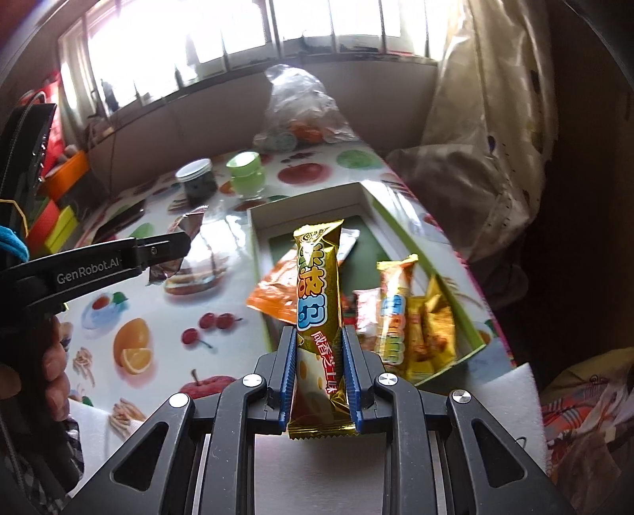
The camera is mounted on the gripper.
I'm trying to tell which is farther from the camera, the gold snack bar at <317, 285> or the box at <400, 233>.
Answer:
box
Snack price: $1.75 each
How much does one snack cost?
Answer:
One snack costs $1.75.
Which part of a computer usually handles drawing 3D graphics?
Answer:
The graphics card (GPU)
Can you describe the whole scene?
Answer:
A black gripper with blue pads holds up a gold wrapped snack over a table covered in a fruit print. Behind it are an open box of colourful packets, two small jars and a clear plastic bag. Bright light comes in through a barred window, and a pale curtain hangs on the right.
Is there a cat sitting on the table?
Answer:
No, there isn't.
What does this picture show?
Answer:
A gripper holds a shiny gold snack packet above a table with a fruit-patterned cover, in front of a green-edged box of other packets.
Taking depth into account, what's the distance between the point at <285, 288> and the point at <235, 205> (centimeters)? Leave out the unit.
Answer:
24
